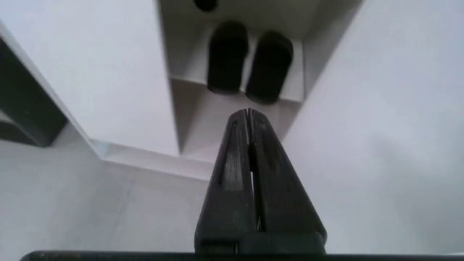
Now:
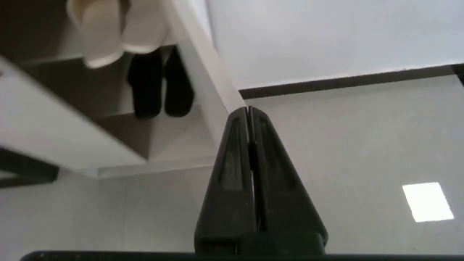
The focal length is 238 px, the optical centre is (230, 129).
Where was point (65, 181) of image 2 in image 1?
[62, 151]
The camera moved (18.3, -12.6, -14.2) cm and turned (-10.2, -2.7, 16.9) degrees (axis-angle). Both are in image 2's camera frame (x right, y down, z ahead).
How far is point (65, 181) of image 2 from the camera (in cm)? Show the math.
In image 1: (62, 151)
Lens distortion: small
Corrected for the turn = (62, 151) rotated by (10.2, 2.7, -16.9) degrees = (88, 153)
Parallax in y = 153 - 181 = -28 px
Pixels from centre = 153 - 129 = 24 px
Depth = (focal length * move down - pixels from centre * move ahead) / parallax = (238 * (-12.6) - 24 * (-14.2)) / (-28) = (-2998.8 - (-340.8)) / (-28) = -2658 / (-28) = 94.9 cm
